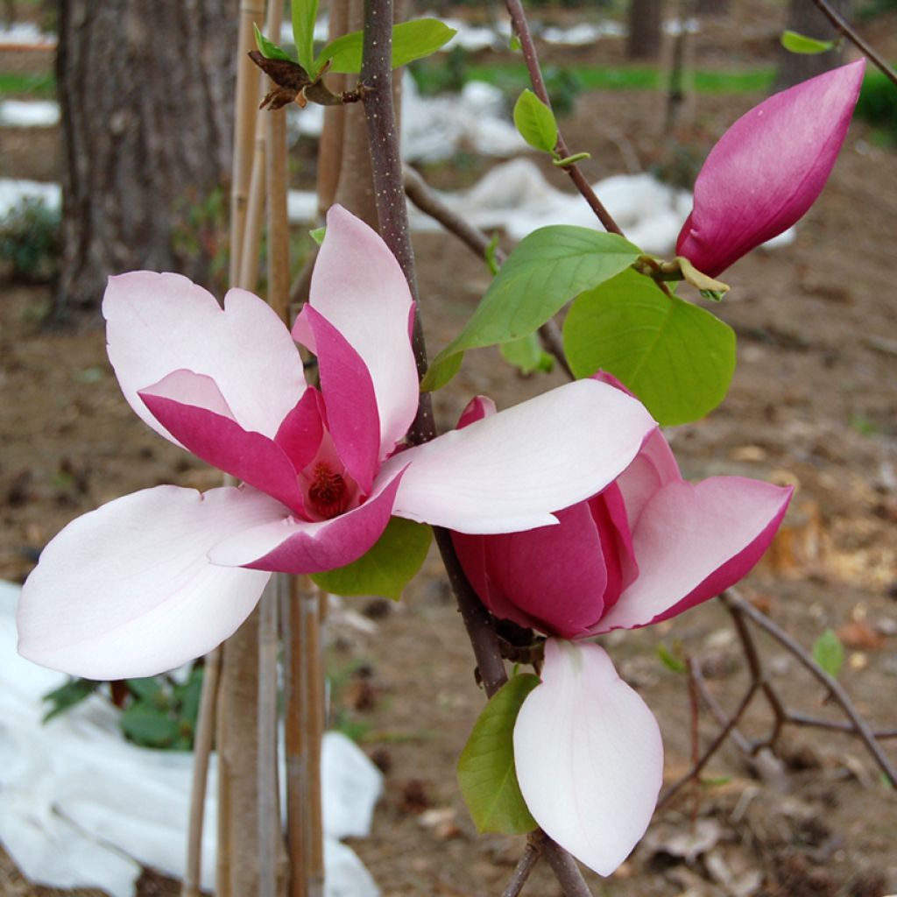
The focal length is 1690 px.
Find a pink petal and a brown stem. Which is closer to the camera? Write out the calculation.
Pink petal: at (523, 461), depth ~ 51.7 cm
Brown stem: at (424, 420), depth ~ 56.9 cm
Compare the depths: 51.7 < 56.9
Closer to the camera: pink petal
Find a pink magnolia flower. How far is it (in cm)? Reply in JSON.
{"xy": [292, 458], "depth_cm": 54.4}
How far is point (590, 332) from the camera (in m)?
0.628
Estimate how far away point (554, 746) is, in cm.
52.6
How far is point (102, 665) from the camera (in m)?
0.493
